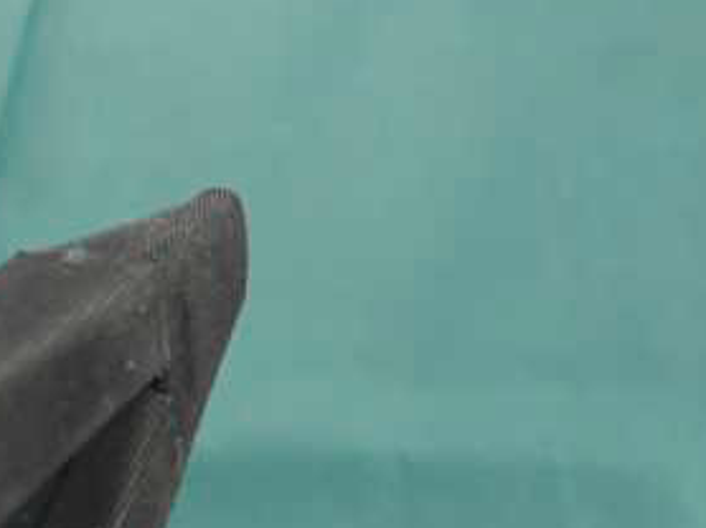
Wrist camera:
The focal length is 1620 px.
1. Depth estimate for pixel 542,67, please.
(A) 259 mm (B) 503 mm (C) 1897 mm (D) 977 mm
B
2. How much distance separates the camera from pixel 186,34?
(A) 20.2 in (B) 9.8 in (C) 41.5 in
A
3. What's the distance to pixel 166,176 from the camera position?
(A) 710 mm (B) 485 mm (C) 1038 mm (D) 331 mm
B
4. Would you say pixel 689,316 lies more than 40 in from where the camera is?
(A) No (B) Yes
A
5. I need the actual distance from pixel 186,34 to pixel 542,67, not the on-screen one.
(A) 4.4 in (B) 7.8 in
A
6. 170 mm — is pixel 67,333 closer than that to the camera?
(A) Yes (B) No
A
